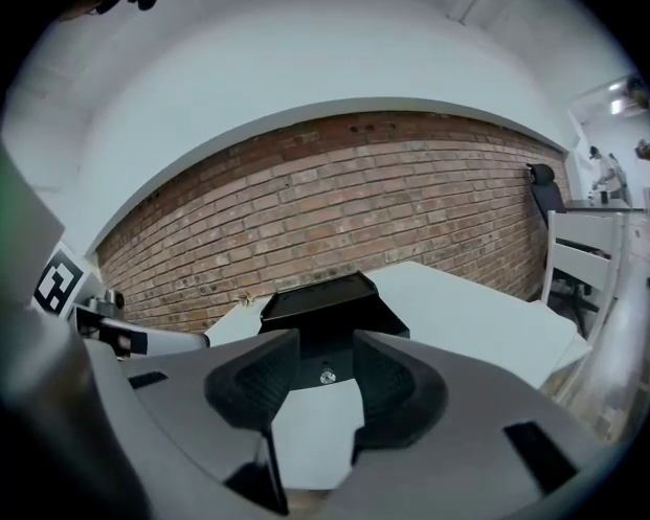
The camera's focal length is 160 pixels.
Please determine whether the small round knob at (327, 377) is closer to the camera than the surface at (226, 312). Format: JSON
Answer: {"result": true}
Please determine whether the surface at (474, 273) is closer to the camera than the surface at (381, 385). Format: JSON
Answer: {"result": false}
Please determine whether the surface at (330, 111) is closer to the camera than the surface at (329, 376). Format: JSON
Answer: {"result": false}
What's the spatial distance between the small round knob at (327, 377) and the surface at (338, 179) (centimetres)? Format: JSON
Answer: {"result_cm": 63.5}
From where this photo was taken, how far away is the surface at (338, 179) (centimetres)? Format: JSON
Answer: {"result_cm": 59.2}
